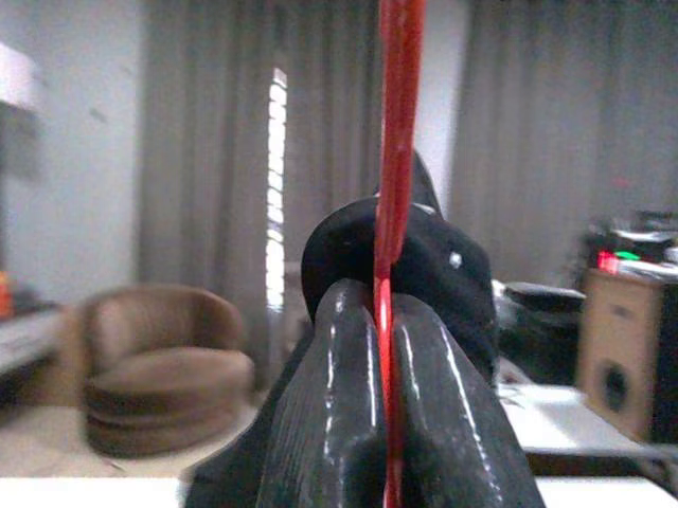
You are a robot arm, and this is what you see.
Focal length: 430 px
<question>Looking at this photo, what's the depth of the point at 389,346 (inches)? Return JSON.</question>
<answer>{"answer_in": 2.8}</answer>
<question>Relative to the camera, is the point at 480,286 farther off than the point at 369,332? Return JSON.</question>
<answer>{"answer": true}</answer>
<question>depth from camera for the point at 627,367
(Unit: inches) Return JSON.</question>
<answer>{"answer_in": 37.5}</answer>
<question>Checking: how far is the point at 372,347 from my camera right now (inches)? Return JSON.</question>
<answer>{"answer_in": 2.6}</answer>
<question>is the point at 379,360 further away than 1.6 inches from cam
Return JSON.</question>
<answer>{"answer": true}</answer>
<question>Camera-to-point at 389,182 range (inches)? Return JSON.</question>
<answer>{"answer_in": 2.8}</answer>
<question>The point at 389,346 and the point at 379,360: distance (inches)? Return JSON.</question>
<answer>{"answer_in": 0.2}</answer>
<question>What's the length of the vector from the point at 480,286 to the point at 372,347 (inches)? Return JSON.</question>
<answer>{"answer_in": 2.4}</answer>
